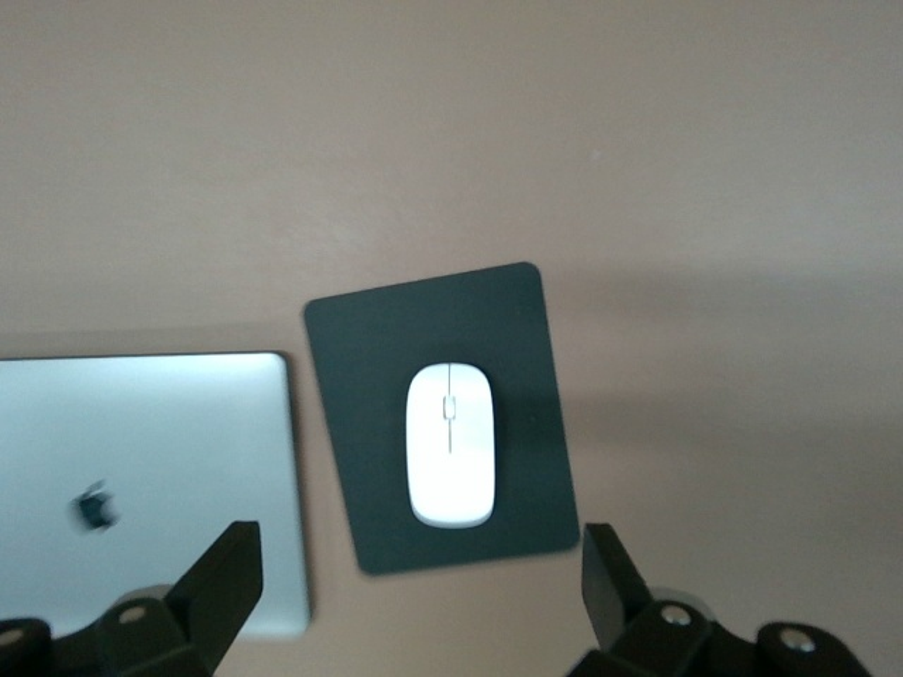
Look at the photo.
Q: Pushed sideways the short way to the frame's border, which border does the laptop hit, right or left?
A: Left
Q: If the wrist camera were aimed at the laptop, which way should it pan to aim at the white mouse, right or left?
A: Right
